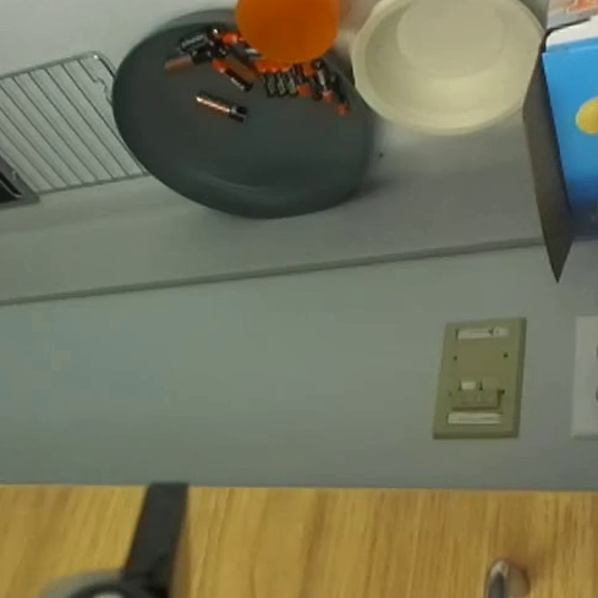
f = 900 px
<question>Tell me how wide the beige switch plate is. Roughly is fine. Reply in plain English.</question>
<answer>Roughly 69mm.</answer>
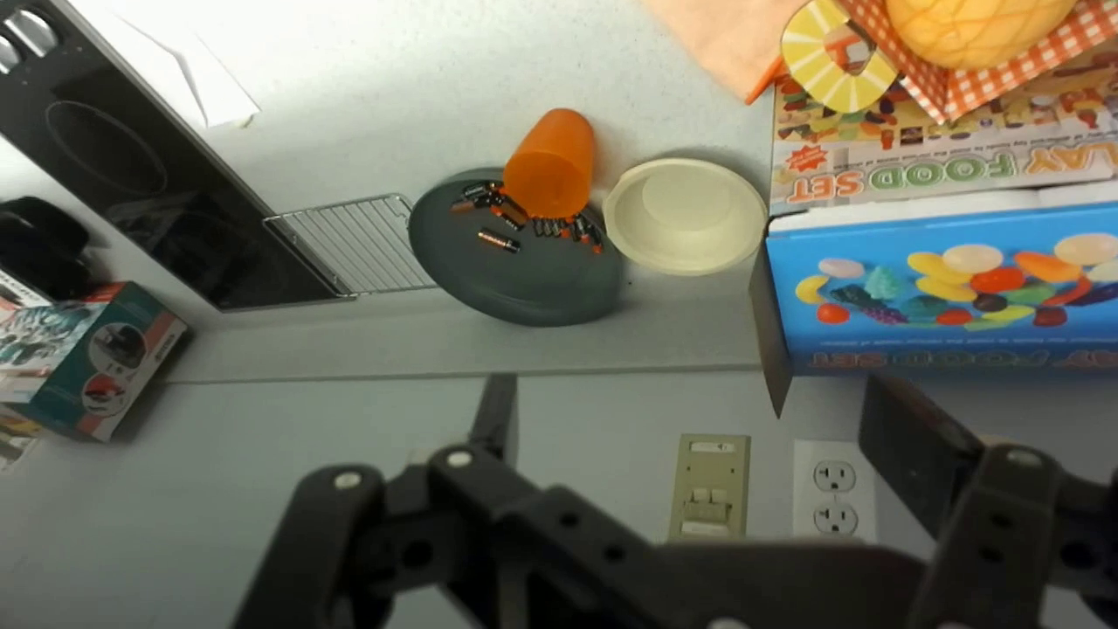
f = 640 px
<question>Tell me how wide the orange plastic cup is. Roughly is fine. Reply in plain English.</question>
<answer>Roughly 72mm.</answer>
